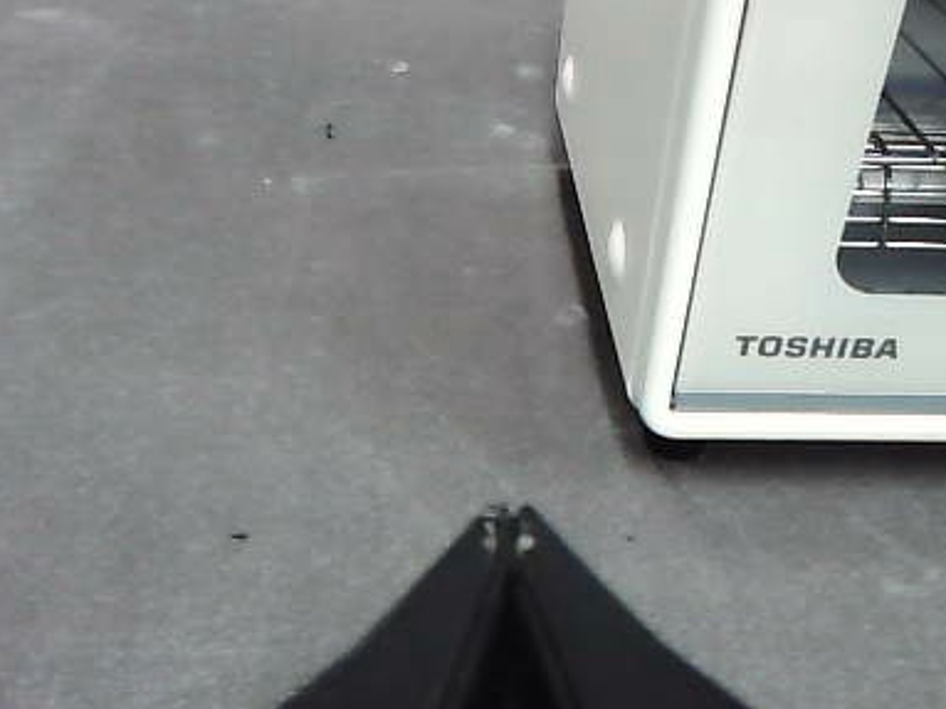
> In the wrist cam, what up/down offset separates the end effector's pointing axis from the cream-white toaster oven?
up by 0.043 m
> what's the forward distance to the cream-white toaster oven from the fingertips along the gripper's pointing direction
roughly 0.132 m
